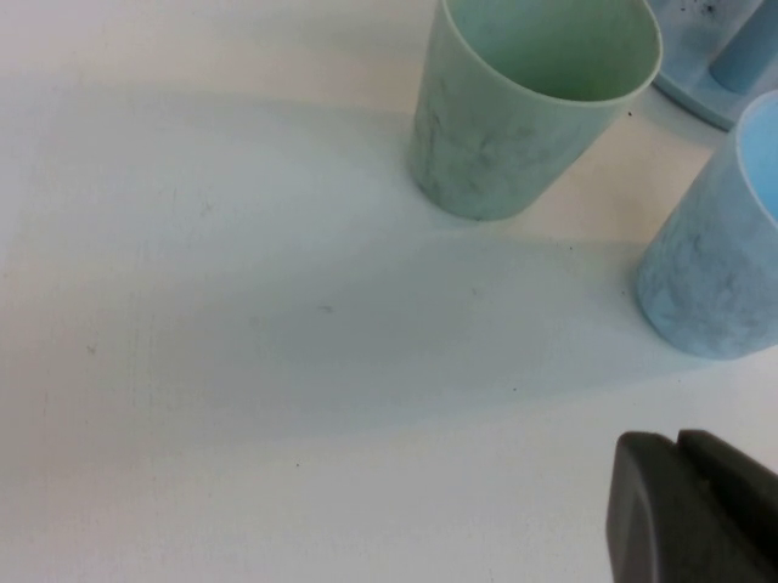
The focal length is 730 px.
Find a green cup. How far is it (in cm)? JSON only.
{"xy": [535, 102], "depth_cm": 23.7}
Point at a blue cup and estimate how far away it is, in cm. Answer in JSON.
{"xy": [723, 260], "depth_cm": 25.3}
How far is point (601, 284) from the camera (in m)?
0.313
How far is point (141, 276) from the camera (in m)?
0.277
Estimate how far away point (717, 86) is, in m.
0.370
